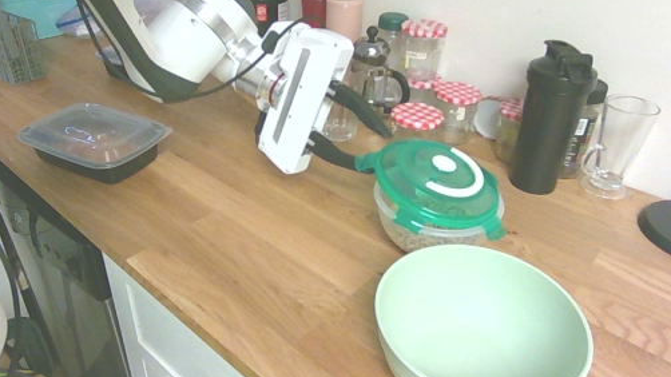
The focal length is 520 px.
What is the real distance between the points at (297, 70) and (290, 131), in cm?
8.3
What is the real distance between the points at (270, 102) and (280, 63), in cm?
5.6
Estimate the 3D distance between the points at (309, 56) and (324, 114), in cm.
8.3
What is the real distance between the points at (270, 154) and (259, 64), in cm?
12.8
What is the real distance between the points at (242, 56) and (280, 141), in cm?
12.5
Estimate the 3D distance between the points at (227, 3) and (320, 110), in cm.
18.0
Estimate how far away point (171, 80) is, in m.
0.641
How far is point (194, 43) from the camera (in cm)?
64.3
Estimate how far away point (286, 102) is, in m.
0.704
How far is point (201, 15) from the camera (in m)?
0.641
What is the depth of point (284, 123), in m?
0.711
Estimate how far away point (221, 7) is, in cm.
64.7
